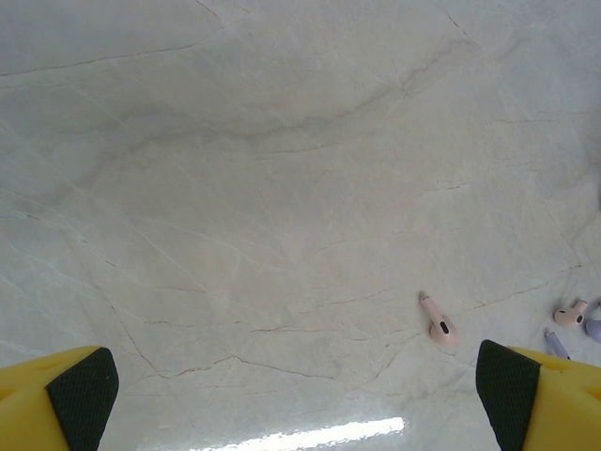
The depth of the pale pink earbud at (439, 322) is 222 mm.
The camera depth at pixel (506, 42) is 266 mm.
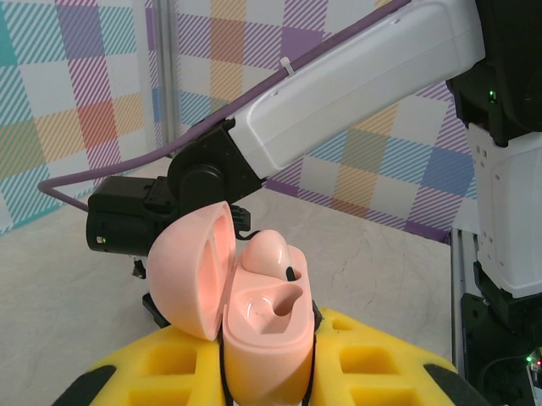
The depth of pixel (299, 262) is 96 mm.
The camera depth at pixel (360, 255) is 600 mm.
